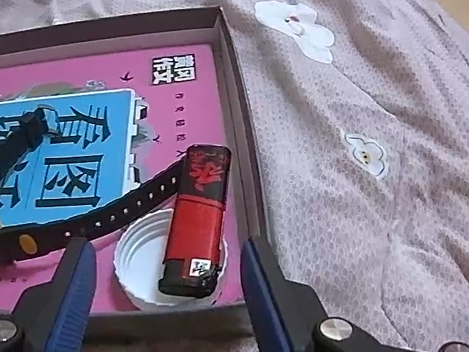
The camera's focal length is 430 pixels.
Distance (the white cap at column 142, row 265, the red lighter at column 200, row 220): 34 millimeters
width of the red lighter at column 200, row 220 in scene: 23 millimeters
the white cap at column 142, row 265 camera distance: 185 millimeters
